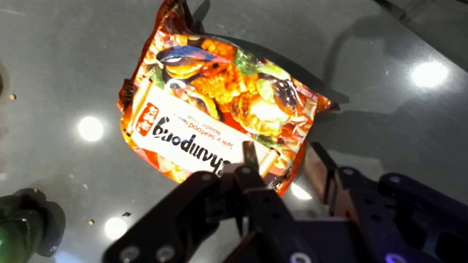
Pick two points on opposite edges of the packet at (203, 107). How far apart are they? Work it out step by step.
Actual size: about 15.4 cm
Opposite edges: (139, 63), (296, 171)
Apparent size = sqrt((296 - 139)^2 + (171 - 63)^2) = 191 px
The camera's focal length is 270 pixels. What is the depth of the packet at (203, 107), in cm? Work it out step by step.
Distance from the camera = focal length * actual size / apparent size = 270 * 15.4 / 191 = 21.8 cm
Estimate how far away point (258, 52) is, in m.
0.238
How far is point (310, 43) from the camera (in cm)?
22.9
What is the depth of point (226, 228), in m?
0.280
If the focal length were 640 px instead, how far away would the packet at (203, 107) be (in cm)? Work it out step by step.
Distance from the camera = focal length * actual size / apparent size = 640 * 15.4 / 191 = 51.6 cm
